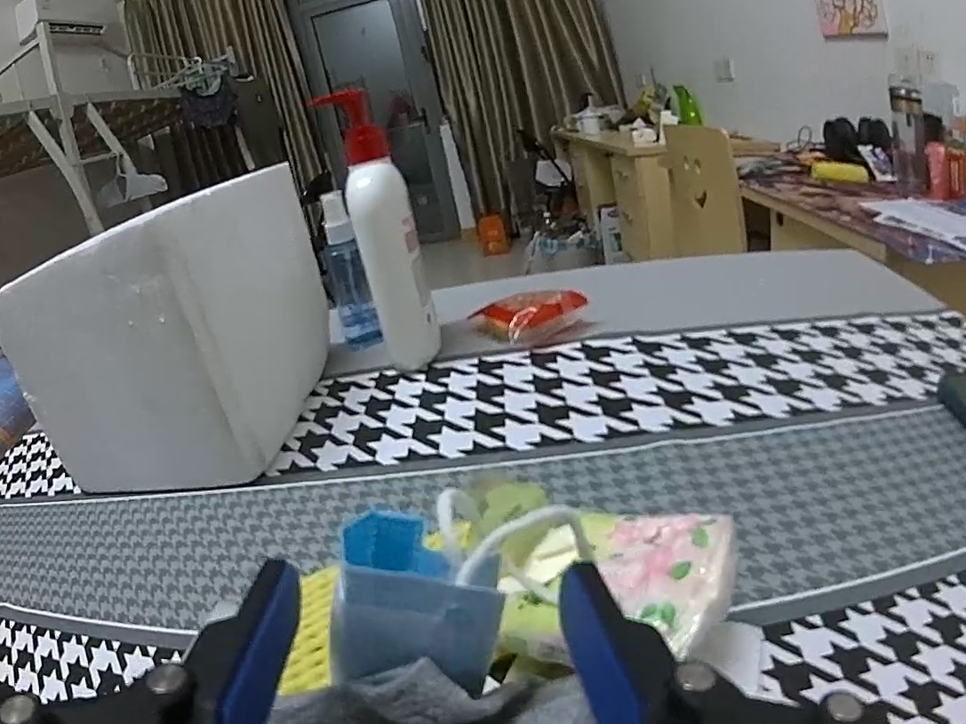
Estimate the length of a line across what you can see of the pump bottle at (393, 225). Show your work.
True size ≈ 4.0 cm
Edge pixels: (356, 237), (414, 219)
Apparent size = √((414 − 356)² + (237 − 219)²) = 61 px
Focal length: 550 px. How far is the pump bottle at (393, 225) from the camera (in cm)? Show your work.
Depth = focal length × true size / apparent size = 550 × 4.0 / 61 = 36.1 cm
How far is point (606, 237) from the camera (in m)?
2.357
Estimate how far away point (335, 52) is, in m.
3.199
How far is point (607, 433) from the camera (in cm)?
27.5
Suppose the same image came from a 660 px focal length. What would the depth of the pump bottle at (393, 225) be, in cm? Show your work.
Depth = focal length × true size / apparent size = 660 × 4.0 / 61 = 43.3 cm
